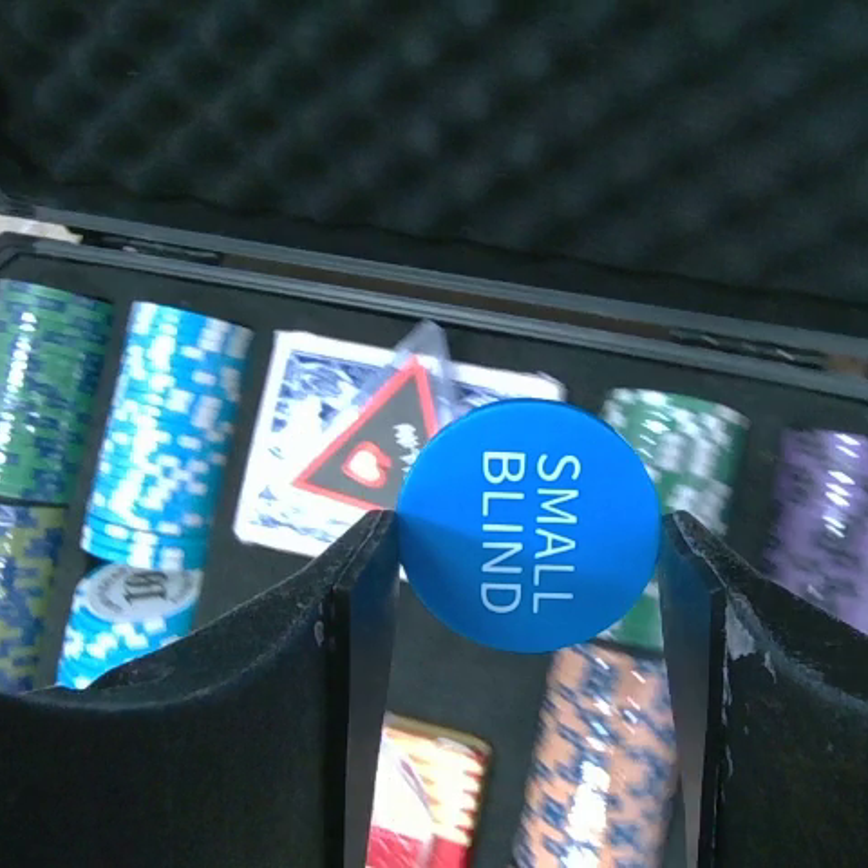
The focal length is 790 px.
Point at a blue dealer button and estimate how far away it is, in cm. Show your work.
Position in the image: (527, 505)
Opposite edges: (528, 400), (528, 651)
Size in the image = 651 - 400 = 251 px
Real size ≈ 4.8 cm
Depth = focal length × real size / size in the image = 790 × 4.8 / 251 = 15.1 cm
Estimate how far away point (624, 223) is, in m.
0.227
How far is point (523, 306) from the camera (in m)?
0.232
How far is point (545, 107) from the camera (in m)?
0.217
